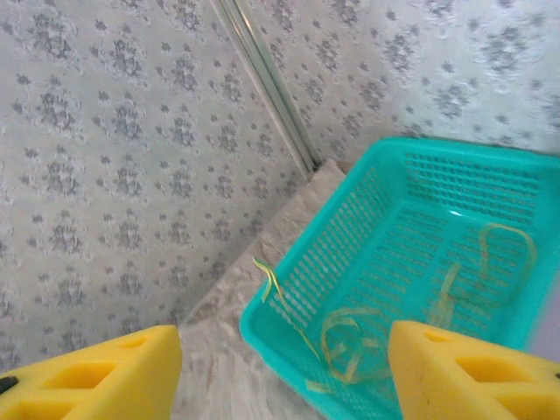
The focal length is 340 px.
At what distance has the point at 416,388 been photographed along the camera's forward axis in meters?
0.077

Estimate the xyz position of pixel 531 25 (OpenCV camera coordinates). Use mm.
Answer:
(224, -165, 303)

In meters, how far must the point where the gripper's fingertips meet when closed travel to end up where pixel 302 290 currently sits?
0.370

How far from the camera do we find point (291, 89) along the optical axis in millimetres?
613

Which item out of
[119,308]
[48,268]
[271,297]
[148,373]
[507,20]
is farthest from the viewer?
[119,308]

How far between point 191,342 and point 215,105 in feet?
1.288

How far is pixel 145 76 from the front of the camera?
485 mm

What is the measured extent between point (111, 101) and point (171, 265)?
0.940 feet

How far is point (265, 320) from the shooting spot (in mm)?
422

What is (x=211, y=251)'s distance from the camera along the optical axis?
2.146 feet

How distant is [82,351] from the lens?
75 millimetres

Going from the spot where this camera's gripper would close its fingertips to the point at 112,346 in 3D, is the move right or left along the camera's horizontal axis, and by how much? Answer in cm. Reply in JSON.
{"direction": "left", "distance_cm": 4.0}

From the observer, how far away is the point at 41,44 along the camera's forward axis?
1.312ft

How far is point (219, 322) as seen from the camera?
0.555m

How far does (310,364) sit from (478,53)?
38.4cm

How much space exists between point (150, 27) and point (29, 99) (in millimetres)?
183

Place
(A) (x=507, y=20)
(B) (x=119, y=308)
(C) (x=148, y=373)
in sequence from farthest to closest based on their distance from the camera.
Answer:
1. (B) (x=119, y=308)
2. (A) (x=507, y=20)
3. (C) (x=148, y=373)

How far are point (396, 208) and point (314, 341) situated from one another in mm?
241

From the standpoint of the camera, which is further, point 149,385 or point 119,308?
point 119,308

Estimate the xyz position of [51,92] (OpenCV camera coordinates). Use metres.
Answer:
(-0.285, -0.146, 0.419)

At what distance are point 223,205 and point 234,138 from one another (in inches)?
4.90

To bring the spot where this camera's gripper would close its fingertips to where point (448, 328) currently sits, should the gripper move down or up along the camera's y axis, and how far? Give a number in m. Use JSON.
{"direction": "down", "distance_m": 0.104}

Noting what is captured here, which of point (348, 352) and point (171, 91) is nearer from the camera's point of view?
point (348, 352)

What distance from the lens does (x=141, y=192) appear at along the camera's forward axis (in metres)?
0.530

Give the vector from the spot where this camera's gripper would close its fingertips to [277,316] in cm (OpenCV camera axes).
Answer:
(-0.5, 10.0, 34.2)

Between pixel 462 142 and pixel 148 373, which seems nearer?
pixel 148 373

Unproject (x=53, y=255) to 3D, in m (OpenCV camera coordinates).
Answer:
(-0.318, 0.062, 0.474)
